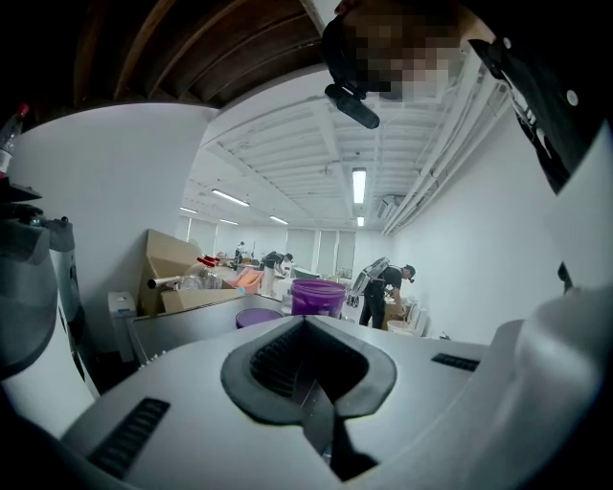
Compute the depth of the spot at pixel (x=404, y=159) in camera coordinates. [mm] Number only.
1673

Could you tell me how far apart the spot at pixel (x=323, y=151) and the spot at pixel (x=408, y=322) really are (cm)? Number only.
312.0

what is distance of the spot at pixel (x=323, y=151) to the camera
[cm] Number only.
190.0

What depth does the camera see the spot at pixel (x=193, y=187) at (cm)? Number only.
319.4

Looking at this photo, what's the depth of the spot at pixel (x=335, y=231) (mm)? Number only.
4749

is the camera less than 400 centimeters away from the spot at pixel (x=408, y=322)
yes

